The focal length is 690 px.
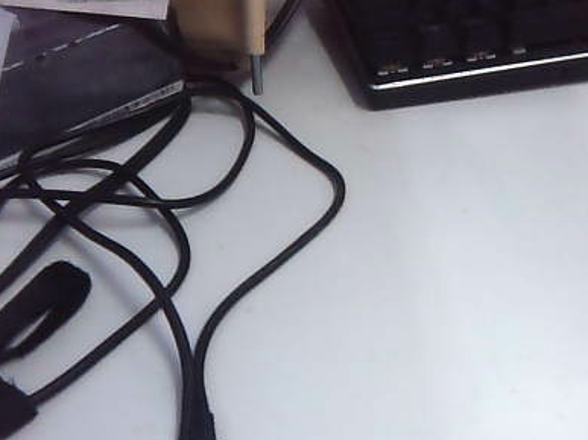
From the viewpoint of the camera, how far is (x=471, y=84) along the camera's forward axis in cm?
35.4

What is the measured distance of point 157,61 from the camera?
0.349 metres

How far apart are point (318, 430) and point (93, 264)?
4.67 inches

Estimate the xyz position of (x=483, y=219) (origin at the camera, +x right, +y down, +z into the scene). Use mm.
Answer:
(80, -1, 287)

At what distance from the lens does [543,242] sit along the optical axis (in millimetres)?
273

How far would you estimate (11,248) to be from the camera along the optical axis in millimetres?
288

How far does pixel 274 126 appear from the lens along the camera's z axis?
1.127ft

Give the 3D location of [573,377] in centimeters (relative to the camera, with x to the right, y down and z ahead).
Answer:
(9.3, 5.2, 22.0)

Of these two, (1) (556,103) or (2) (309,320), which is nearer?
(2) (309,320)

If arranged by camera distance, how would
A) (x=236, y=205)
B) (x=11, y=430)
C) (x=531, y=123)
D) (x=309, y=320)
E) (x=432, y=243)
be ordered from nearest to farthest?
1. (x=11, y=430)
2. (x=309, y=320)
3. (x=432, y=243)
4. (x=236, y=205)
5. (x=531, y=123)

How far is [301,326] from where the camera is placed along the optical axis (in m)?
0.247

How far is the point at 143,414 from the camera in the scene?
0.728 feet

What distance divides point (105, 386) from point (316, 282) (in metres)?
0.084

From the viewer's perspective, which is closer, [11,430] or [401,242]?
[11,430]

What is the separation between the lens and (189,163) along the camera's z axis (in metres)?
0.331

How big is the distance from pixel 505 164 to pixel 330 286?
11.2cm

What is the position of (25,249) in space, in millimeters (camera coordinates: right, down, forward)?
(-103, 12, 279)

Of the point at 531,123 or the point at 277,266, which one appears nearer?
the point at 277,266

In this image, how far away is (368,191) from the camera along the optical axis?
12.06 inches

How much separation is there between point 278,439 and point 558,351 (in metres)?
0.101

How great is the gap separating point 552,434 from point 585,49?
22.9 cm

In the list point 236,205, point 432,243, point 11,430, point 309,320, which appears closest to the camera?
point 11,430

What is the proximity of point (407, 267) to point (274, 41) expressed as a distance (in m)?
0.205
